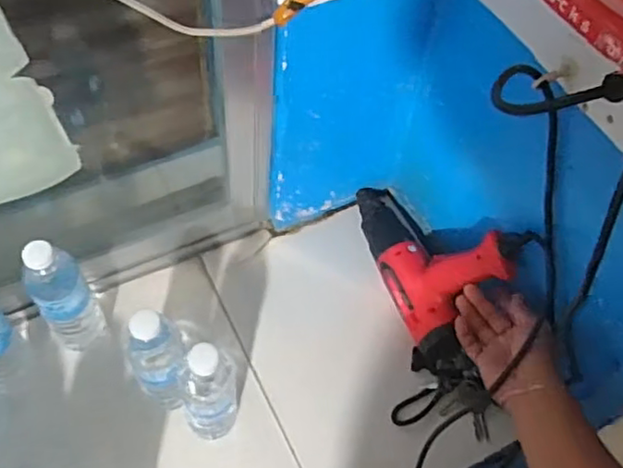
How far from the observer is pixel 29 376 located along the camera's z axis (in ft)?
2.665

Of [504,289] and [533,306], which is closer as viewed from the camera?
[533,306]

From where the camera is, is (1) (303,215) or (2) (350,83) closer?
(2) (350,83)

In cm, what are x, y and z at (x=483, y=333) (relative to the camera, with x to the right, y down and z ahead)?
(20.4, 11.7, 74.5)

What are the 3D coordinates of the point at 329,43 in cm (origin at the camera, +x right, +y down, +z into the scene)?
(2.0, -21.5, 70.9)

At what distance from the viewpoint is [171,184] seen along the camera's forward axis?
0.989m

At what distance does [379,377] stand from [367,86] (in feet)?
1.268

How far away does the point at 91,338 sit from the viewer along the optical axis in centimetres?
81.9

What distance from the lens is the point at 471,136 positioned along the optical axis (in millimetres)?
757

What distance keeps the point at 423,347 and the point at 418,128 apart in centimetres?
29.5

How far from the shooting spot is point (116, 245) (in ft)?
2.803

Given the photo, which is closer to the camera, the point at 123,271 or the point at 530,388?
the point at 530,388

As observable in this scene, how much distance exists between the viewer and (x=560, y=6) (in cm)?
37.9

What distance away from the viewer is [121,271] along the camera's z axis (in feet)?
2.903

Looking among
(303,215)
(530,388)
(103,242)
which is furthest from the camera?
(303,215)

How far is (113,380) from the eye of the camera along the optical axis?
31.50 inches

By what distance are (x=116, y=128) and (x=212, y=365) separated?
0.559 m

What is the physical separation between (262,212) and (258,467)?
350 mm

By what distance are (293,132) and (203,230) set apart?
22.4cm

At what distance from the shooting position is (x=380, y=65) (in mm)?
772

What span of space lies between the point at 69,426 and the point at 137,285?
8.04 inches

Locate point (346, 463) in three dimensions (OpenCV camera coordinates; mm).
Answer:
(44, 291, 799)

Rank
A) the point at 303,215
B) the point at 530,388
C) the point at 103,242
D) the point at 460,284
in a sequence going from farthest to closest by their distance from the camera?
1. the point at 303,215
2. the point at 103,242
3. the point at 460,284
4. the point at 530,388
